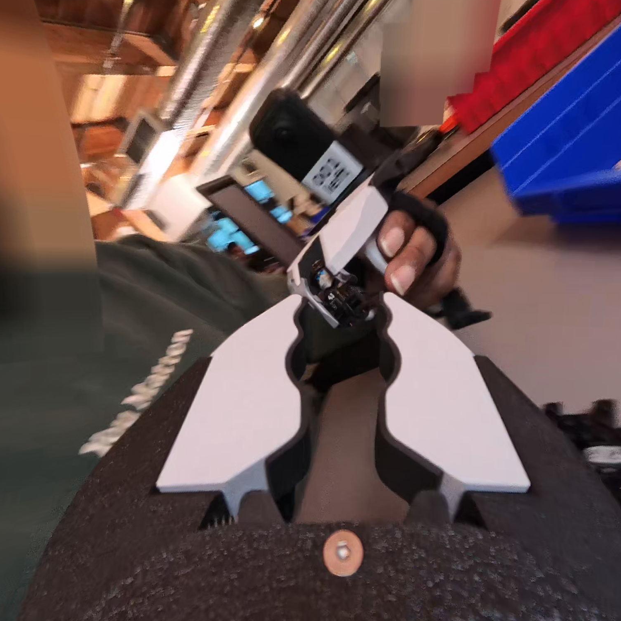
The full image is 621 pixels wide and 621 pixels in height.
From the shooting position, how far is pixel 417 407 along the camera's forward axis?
0.075 m

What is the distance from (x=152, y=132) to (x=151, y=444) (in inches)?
185.23

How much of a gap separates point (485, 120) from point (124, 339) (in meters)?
0.757

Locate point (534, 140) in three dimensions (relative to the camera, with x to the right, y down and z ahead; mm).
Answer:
(213, -161, 299)

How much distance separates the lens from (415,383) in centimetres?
8.2

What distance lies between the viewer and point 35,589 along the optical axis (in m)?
0.053

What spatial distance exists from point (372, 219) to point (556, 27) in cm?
72.0

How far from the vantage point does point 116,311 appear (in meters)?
0.311

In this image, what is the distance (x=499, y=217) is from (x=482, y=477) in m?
0.456

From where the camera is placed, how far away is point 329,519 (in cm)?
24.1

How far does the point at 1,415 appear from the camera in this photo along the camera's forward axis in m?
0.225

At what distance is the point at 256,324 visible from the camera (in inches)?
4.31

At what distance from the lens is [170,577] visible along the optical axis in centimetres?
4.8

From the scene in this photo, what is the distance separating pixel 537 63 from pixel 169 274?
2.414 ft

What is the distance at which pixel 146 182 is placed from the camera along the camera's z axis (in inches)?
179.98

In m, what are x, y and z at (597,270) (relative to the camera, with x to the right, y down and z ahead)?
(0.212, -0.029, 0.225)

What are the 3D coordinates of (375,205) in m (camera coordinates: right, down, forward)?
(0.033, -0.051, 0.160)

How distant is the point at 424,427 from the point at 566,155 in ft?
1.195
